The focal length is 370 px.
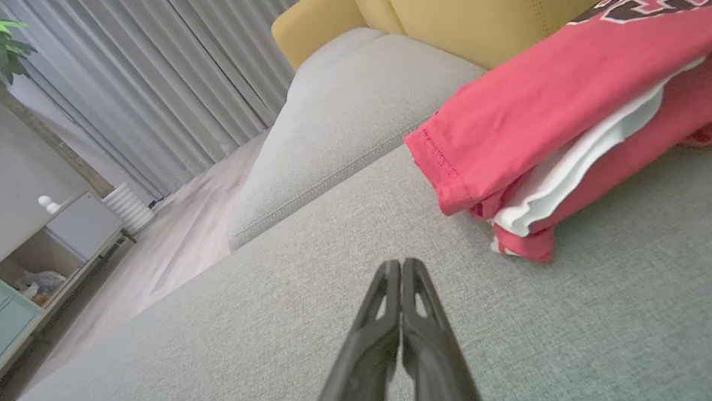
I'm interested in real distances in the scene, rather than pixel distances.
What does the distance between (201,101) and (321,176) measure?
3409 millimetres

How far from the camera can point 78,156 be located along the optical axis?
3124 mm

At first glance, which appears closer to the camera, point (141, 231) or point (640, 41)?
point (640, 41)

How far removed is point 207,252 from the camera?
1.797m

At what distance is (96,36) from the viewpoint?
338.8 centimetres

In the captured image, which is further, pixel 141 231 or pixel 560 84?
pixel 141 231

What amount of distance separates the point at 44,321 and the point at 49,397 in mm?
2169

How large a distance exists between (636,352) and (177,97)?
4.002 metres

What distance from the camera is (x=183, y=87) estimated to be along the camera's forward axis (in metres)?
3.589

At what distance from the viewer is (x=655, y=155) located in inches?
6.43

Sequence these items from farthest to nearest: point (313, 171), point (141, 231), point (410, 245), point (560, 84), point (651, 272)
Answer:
point (141, 231)
point (313, 171)
point (410, 245)
point (560, 84)
point (651, 272)

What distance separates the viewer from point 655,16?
0.624 feet

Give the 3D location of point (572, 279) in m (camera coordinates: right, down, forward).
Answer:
(0.102, 0.036, 0.162)

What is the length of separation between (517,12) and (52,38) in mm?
4065

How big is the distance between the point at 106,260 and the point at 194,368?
10.926 ft

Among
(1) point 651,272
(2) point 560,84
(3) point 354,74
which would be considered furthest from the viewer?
(3) point 354,74

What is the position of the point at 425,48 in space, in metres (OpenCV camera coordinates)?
(0.167, -0.358, 0.909)

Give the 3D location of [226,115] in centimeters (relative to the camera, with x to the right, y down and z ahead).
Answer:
(-119.1, -77.5, 370.8)

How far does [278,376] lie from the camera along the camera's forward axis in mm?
219

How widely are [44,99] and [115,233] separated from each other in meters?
1.574

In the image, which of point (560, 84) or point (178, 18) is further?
point (178, 18)

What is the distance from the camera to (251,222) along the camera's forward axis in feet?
2.139

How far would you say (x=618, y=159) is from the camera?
167mm
